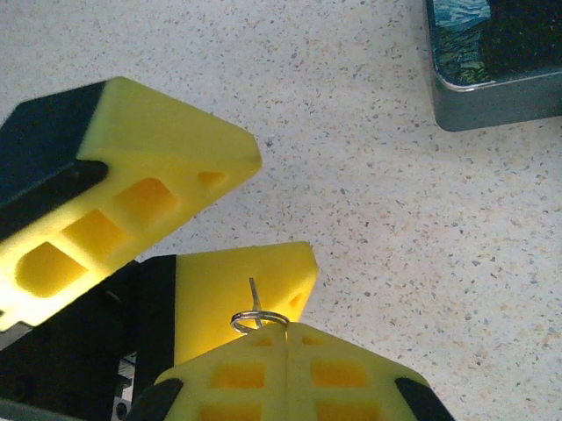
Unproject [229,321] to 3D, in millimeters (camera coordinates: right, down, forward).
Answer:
(-18, 36, 116)

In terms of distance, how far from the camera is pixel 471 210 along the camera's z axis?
0.714 feet

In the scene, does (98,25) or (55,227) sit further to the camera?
(98,25)

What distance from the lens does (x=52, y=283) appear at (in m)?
0.07

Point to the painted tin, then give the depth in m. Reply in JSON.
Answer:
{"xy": [492, 78], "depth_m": 0.153}

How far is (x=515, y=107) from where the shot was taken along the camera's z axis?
0.18 meters

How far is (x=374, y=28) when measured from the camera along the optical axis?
0.824ft

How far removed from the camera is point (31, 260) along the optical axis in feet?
0.22

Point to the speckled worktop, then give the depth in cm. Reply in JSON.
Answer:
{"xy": [377, 174], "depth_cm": 24.2}

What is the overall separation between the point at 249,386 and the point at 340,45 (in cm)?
25.5

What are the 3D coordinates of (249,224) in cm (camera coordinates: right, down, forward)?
(-2.6, 0.8, 27.7)

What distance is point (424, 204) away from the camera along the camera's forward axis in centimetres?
22.8

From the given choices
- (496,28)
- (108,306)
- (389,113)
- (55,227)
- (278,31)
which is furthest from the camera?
(278,31)

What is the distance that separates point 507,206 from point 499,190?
0.42 inches

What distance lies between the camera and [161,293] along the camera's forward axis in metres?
0.14

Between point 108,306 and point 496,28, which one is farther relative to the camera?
point 496,28

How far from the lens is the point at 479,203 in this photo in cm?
21.6

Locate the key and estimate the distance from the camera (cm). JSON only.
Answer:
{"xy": [258, 315], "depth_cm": 10.2}

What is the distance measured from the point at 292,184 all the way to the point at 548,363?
7.65 inches

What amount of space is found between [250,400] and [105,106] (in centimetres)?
6.2
